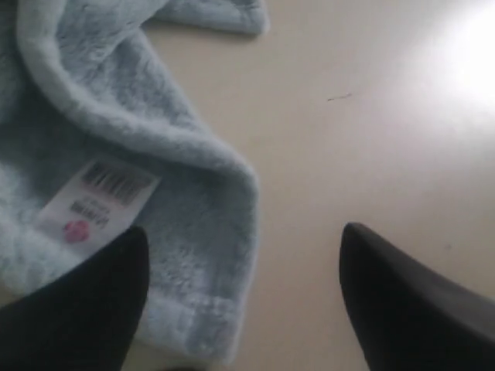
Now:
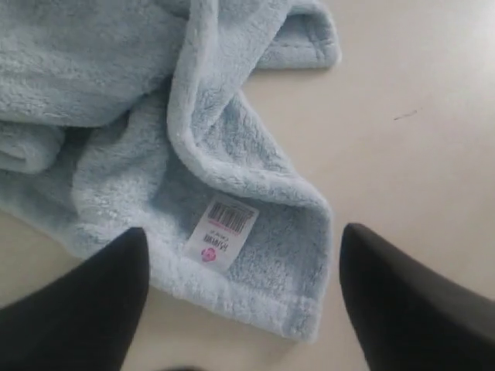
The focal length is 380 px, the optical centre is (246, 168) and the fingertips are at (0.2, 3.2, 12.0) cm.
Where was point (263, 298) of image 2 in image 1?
[160, 298]
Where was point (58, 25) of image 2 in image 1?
out of view
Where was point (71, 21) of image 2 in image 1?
out of view
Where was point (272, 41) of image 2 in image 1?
out of view
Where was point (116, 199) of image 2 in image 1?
out of view
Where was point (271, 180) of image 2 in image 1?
[178, 133]
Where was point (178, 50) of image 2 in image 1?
out of view
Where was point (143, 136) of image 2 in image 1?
out of view
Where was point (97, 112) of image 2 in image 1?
out of view
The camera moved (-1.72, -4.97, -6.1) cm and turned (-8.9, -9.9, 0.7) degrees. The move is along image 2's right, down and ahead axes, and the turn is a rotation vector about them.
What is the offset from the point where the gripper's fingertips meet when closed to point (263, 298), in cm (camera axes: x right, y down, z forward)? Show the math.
Match in image 1: (160, 298)
Lens distortion: small
With the camera's turn undone = (160, 298) rotated by (8.9, 9.9, -0.7) degrees = (230, 233)
Shift in y = 233 - 298 = -65 px
Pixels from centre = 233 - 168 = 65 px
Depth = (focal length * move down - pixels from centre * move ahead) / shift = (380 * (-4.97) - 65 * (-6.1)) / (-65) = (-1888.6 - (-396.5)) / (-65) = -1492.1 / (-65) = 23.0 cm
Right of the camera = (x - centre x) * depth / focal length = (263 - 246) * 23.0 / 380 = 1.0 cm
Down from the camera = (y - centre y) * depth / focal length = (298 - 168) * 23.0 / 380 = 7.9 cm
Offset = (right, down, depth) - fingertips = (1.0, 7.9, 23.0) - (0.2, 3.2, 12.0) = (0.8, 4.7, 11.0) cm
Between the fingers? no
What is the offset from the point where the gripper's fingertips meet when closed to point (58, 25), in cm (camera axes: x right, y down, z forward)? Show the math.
Match in image 1: out of view, so can't triangulate
Estimated depth: about 19.0 cm
Right of the camera: about -9.3 cm
Down from the camera: about -7.0 cm
Offset = (right, down, depth) - fingertips = (-9.3, -7.0, 19.0) - (0.2, 3.2, 12.0) = (-9.5, -10.2, 7.0) cm
Between the fingers? no
